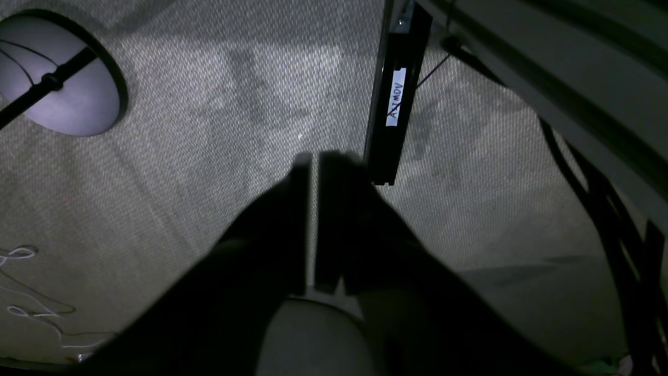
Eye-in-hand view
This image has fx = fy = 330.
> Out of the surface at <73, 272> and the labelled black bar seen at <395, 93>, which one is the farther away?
the surface at <73, 272>
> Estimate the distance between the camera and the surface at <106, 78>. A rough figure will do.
about 618 mm
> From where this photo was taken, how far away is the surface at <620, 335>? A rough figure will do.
about 1216 mm
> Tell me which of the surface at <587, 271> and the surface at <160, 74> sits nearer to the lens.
the surface at <160, 74>
